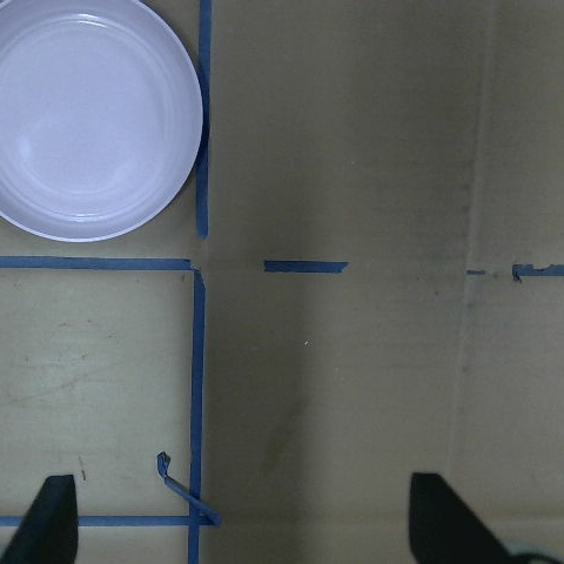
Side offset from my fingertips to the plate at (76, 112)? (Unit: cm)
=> About 11.8 cm left.
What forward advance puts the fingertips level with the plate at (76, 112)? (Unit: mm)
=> Still 308 mm.
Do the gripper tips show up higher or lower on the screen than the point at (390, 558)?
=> The gripper tips are higher in the shot.
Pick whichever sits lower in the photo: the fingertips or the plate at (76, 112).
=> In the photo, the fingertips appear lower than the plate at (76, 112).
